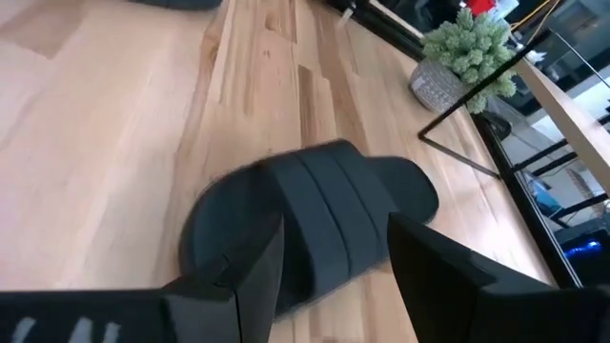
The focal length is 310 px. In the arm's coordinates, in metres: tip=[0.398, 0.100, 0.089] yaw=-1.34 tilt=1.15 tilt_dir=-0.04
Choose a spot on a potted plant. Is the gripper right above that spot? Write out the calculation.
Potted plant: at (467, 50)
Where the gripper would land: (237, 303)
Gap right in the picture ≈ 0.235 m
Gap up in the picture ≈ 0.350 m
Picture right, in the arm's axes = (cos(yaw), sin(yaw)) = (cos(-1.34), sin(-1.34)) = (0.229, -0.973)
Picture up, in the arm's axes = (-sin(yaw), cos(yaw)) = (0.973, 0.229)
Move = gap right × picture right + gap up × picture up = 0.235 × (0.229, -0.973) + 0.350 × (0.973, 0.229) = (0.394, -0.149) m
Target = tip + move = (0.398, 0.100) + (0.394, -0.149) = (0.792, -0.049) m
Length of the move = √(0.394² + (-0.149)²) = 0.421 m
Lined up (within 0.02 m)? 0.421 ≥ 0.02, so no
